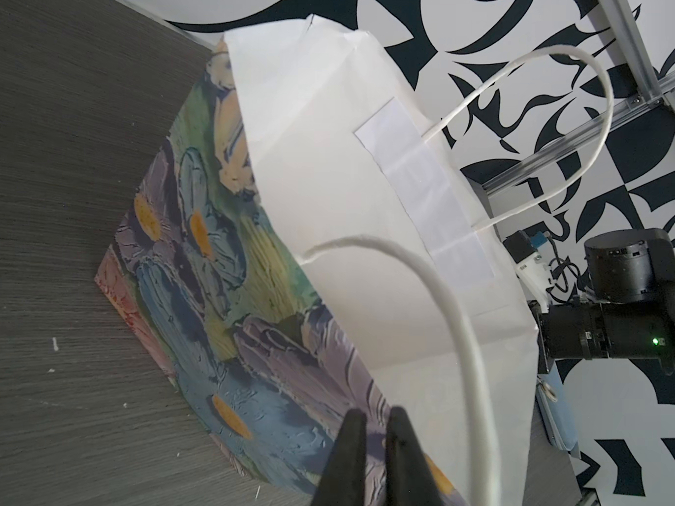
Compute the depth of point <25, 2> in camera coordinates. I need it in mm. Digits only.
365

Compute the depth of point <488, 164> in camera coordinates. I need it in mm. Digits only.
870

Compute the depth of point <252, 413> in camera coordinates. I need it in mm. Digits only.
210

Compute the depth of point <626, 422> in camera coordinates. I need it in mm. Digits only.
688

